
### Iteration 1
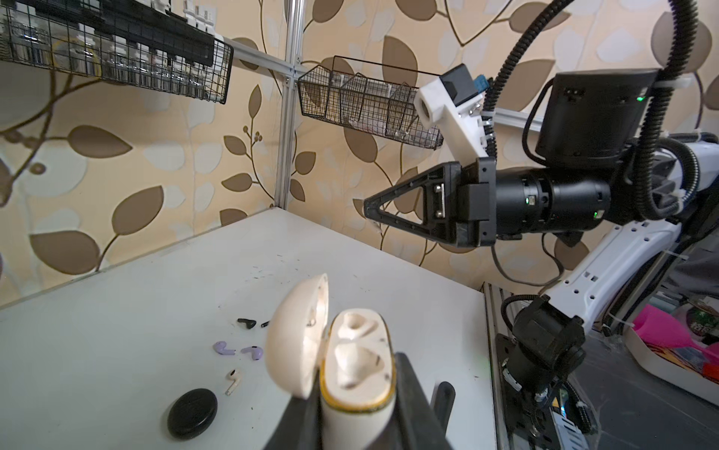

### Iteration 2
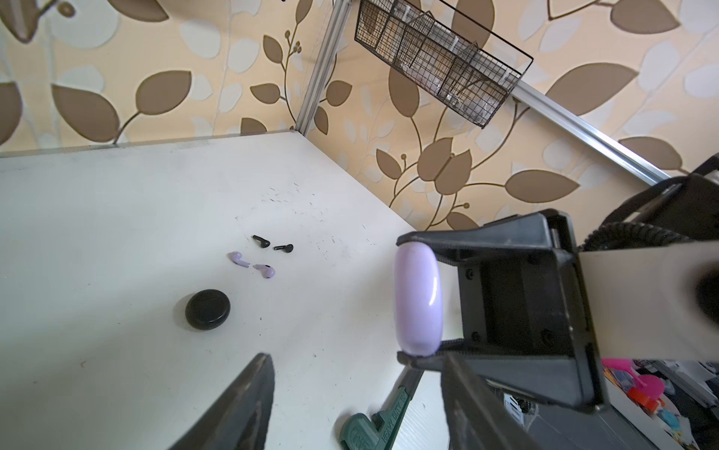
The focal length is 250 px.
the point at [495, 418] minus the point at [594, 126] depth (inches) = -19.3
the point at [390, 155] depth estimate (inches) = 31.1
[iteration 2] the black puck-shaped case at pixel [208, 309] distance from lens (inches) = 12.2
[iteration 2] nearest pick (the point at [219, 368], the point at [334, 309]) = point at [219, 368]
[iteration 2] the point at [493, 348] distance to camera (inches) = 5.9
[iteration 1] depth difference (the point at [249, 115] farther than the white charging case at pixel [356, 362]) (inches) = 24.7
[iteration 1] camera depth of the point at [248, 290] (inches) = 19.7
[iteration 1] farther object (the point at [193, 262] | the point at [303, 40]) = point at [303, 40]
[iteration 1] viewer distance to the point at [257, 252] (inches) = 24.4
